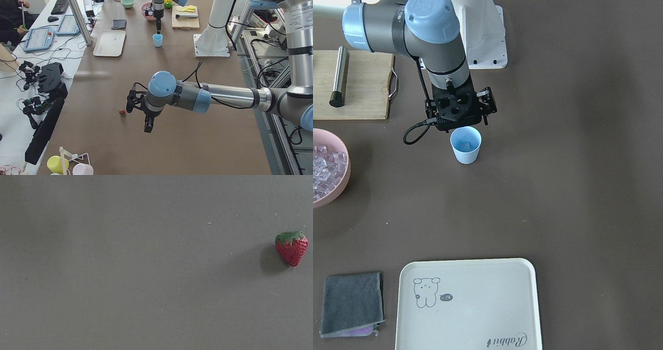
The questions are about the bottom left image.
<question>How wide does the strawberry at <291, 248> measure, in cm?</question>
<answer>Probably around 3.3 centimetres.</answer>
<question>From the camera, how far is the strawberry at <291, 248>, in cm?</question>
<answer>43.2 centimetres, roughly.</answer>
